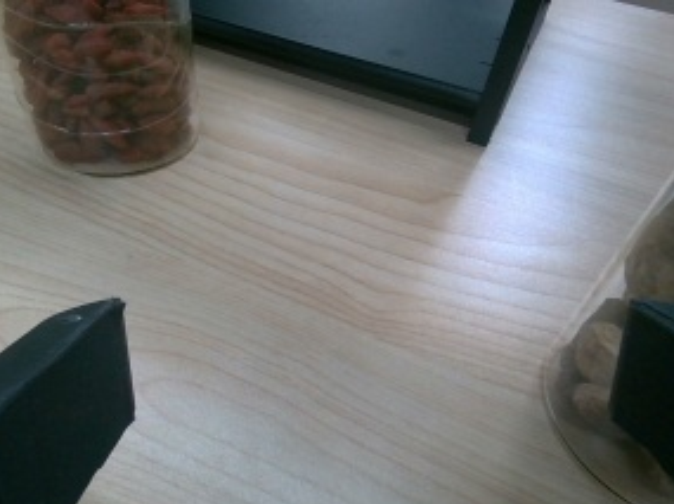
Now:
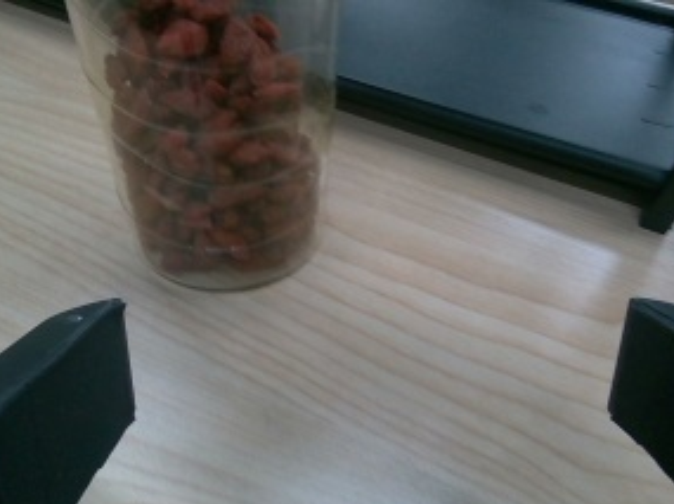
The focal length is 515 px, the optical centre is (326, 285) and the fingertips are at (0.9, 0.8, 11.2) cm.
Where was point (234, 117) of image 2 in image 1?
[108, 30]
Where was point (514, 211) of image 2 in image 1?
[363, 129]
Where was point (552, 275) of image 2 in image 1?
[383, 171]
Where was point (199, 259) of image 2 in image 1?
[85, 147]
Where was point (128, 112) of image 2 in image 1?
[17, 12]
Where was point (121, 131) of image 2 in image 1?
[12, 30]
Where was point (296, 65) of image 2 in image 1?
out of view
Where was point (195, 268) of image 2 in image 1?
[83, 159]
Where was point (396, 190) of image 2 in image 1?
[266, 112]
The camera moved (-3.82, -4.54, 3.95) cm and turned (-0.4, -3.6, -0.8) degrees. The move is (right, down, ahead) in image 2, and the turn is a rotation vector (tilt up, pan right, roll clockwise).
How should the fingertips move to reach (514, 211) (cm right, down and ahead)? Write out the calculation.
In image 1: (363, 129)
Lens distortion: small
Without the rotation = (363, 129) rotated by (0.4, 3.6, 0.8) degrees = (398, 125)
Disparity in x = 398 - 514 = -116 px
Pixels from centre = 398 - 326 = 72 px
Depth = (focal length * move right - pixels from centre * move ahead) / disparity = (515 * (-3.82) - 72 * 3.95) / (-116) = (-1967.3 - 284.4) / (-116) = -2251.7 / (-116) = 19.4 cm
Right of the camera = (x - centre x) * depth / focal length = (514 - 326) * 19.4 / 515 = 7.1 cm
Down from the camera = (y - centre y) * depth / focal length = (211 - 285) * 19.4 / 515 = -2.8 cm
From the fingertips = (right, down, depth) - fingertips = (7.1, -2.8, 19.4) - (0.9, 0.8, 11.2) = (6.2, -3.6, 8.2) cm
If I closed now, would that point be between the fingertips? no
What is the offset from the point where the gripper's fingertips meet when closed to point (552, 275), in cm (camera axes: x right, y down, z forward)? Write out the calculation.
In image 1: (383, 171)
Lens distortion: small
Without the rotation = (383, 171) rotated by (0.4, 3.6, 0.8) degrees = (418, 167)
Disparity in x = 418 - 552 = -134 px
Pixels from centre = 418 - 326 = 92 px
Depth = (focal length * move right - pixels from centre * move ahead) / disparity = (515 * (-3.82) - 92 * 3.95) / (-134) = (-1967.3 - 363.4) / (-134) = -2330.7 / (-134) = 17.4 cm
Right of the camera = (x - centre x) * depth / focal length = (552 - 326) * 17.4 / 515 = 7.6 cm
Down from the camera = (y - centre y) * depth / focal length = (275 - 285) * 17.4 / 515 = -0.3 cm
From the fingertips = (right, down, depth) - fingertips = (7.6, -0.3, 17.4) - (0.9, 0.8, 11.2) = (6.7, -1.1, 6.2) cm
If I closed now, would that point be between the fingertips? no
